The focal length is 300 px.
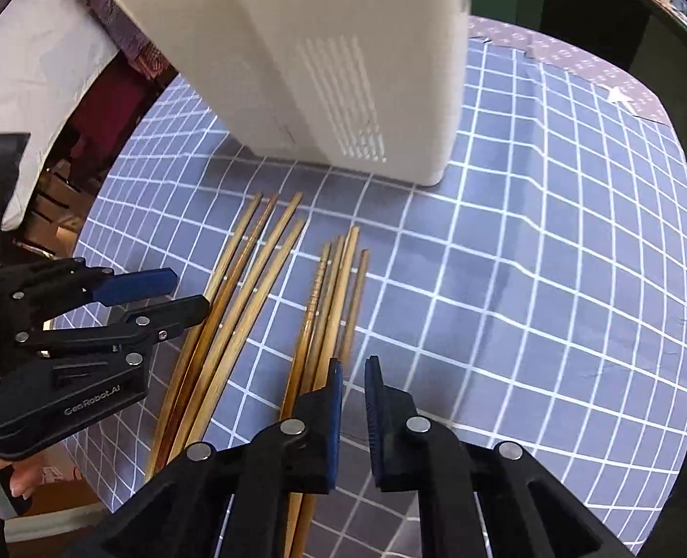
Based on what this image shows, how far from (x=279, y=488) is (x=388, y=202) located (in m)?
0.143

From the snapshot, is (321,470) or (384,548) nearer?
(321,470)

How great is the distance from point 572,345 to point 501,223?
0.074m

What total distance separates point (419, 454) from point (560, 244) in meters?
0.134

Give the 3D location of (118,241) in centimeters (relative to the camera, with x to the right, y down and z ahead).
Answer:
(-20.4, -3.7, 21.5)

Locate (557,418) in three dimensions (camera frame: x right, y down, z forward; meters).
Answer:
(0.107, 0.068, 0.109)

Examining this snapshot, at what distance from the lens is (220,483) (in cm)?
6.0

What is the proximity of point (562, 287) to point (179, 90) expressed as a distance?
41.9 centimetres

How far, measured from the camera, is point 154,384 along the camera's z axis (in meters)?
0.166

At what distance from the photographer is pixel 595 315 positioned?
116mm

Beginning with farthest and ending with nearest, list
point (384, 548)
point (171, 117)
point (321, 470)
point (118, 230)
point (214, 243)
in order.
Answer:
point (171, 117) > point (118, 230) > point (214, 243) > point (384, 548) > point (321, 470)

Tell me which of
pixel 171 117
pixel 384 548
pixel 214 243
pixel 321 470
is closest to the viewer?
pixel 321 470

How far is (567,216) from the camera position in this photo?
13.3 cm

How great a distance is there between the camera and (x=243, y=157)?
19.7 cm

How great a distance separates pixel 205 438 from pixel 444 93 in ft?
0.690

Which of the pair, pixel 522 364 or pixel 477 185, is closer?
pixel 522 364

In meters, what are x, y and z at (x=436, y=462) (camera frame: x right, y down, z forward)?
(0.022, 0.044, 0.060)

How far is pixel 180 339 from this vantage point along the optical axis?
0.169 metres

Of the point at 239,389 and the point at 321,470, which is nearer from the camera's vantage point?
the point at 321,470

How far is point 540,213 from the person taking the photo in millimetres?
138

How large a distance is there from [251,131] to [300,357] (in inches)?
5.30

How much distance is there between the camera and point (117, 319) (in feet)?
0.627

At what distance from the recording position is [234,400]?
15.0cm
